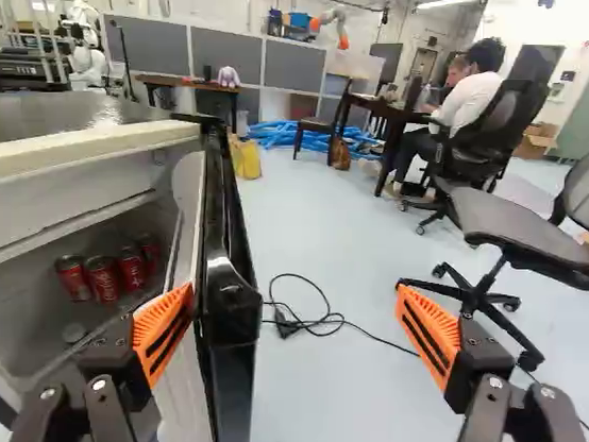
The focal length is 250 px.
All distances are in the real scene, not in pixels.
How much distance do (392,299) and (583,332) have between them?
3.419ft

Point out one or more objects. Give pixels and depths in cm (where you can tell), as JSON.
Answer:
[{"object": "door", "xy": [232, 376]}, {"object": "office chair", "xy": [499, 238], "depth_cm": 83.9}]

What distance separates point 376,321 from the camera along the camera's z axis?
1.148 m

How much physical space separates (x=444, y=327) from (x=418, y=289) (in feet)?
4.511

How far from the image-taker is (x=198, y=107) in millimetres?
3242

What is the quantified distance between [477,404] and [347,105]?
3248mm

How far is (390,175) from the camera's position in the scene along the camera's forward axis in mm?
2655

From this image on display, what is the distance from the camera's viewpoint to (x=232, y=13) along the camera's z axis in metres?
6.214

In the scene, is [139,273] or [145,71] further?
[145,71]

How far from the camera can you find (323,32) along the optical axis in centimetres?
371.6

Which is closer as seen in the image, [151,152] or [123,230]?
[151,152]

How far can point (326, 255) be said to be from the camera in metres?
1.543

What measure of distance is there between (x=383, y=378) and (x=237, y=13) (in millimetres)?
7808

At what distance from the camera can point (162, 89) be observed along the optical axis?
10.101ft

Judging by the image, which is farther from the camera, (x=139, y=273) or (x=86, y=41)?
(x=86, y=41)

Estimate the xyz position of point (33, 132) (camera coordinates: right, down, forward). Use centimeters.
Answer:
(-34.2, -11.6, 33.4)

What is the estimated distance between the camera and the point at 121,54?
261.3 cm

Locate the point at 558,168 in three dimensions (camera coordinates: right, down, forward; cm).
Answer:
(527.8, -105.0, 499.2)
